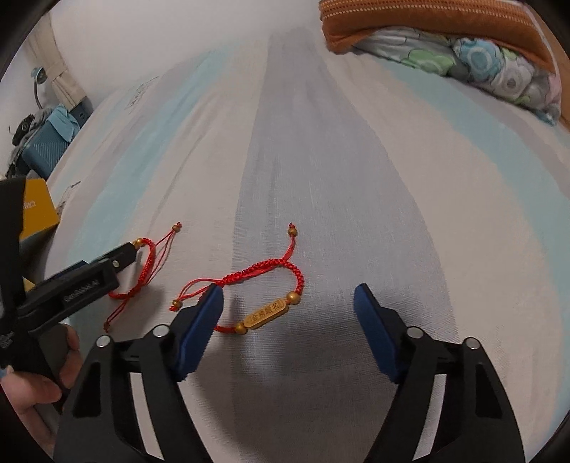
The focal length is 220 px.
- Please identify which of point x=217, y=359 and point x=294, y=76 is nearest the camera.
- point x=217, y=359
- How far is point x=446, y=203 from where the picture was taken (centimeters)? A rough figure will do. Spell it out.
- fifteen centimetres
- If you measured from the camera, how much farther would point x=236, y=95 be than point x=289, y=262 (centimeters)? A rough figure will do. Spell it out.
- twenty-one centimetres
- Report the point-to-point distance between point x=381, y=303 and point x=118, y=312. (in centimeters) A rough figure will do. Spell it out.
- twenty-one centimetres
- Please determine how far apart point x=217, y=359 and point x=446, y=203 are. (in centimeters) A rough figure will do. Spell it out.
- twenty-one centimetres
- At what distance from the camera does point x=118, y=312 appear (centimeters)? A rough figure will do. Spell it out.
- fourteen centimetres
